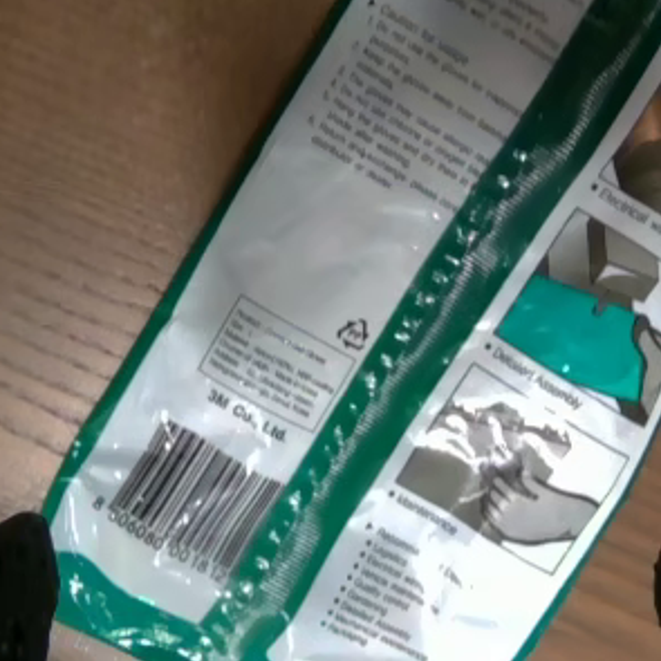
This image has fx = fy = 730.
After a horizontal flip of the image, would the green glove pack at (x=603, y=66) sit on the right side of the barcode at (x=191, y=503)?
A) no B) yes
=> A
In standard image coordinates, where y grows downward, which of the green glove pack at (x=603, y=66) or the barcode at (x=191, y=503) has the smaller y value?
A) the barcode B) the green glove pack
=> B
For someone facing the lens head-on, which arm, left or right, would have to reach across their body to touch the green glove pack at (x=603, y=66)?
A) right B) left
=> A
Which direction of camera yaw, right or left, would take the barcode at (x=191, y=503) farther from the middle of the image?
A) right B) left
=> A
